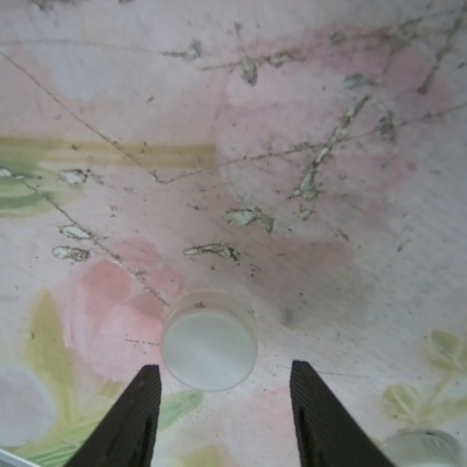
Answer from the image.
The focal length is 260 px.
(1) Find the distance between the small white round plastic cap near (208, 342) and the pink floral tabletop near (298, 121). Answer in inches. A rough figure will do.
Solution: My estimate is 3 in.
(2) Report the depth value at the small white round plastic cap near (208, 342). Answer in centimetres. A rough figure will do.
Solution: I'd estimate 10 cm.
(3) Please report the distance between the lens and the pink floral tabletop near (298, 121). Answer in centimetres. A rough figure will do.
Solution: About 8 cm.
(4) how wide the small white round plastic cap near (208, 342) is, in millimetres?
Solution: Probably around 38 mm.
